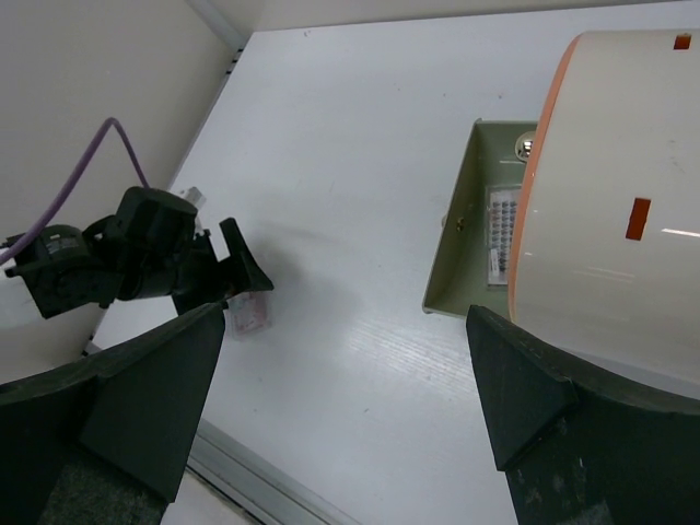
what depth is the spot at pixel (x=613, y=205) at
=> 22.7cm
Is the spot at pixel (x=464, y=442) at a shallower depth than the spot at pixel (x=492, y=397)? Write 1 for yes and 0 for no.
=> 0
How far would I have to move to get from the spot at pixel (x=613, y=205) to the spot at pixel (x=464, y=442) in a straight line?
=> 30.7cm
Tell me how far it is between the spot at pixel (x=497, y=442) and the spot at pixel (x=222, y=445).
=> 54.2cm
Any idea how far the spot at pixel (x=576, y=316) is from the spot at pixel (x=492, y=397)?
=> 16.8cm
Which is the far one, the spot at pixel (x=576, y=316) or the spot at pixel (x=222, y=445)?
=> The spot at pixel (x=222, y=445)
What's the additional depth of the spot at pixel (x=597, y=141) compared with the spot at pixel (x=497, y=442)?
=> 11.9cm
